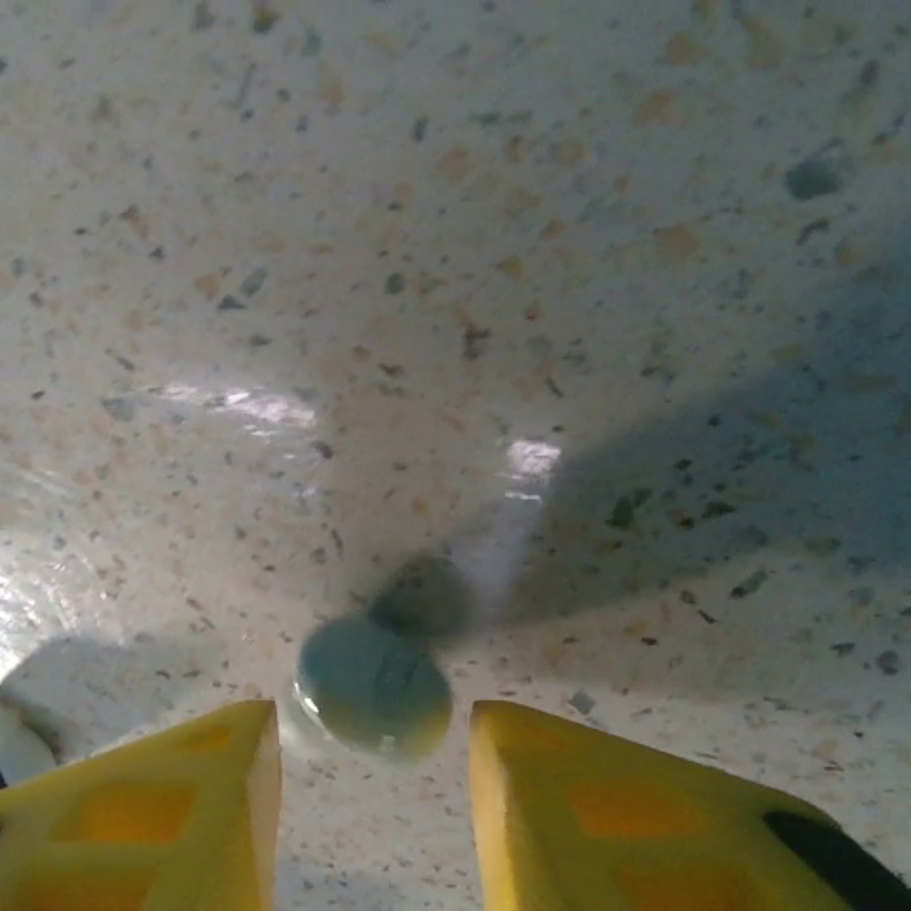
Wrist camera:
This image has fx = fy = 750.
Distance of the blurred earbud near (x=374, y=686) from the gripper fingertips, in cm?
approx 0.7 centimeters
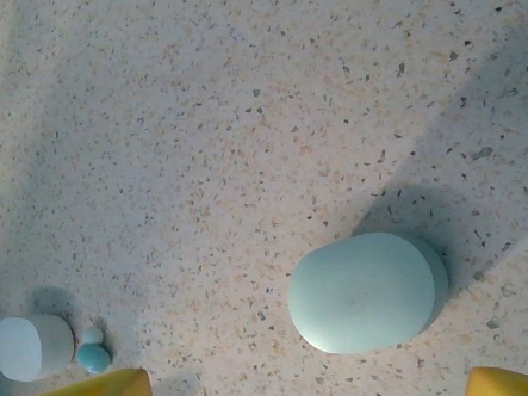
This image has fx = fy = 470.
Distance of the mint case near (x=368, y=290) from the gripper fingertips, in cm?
approx 7.4 centimeters
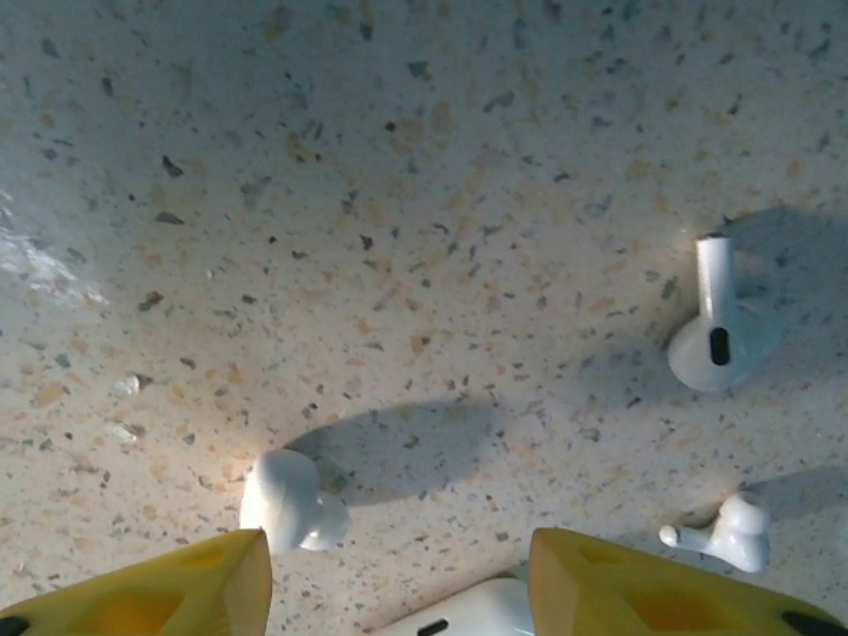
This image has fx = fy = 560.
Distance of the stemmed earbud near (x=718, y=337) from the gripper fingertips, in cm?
approx 7.1 centimeters
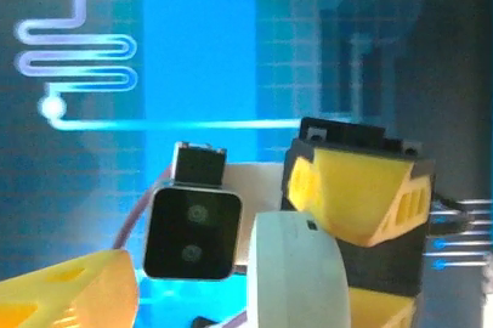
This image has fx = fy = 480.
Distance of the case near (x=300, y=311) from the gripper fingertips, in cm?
approx 3.5 centimeters
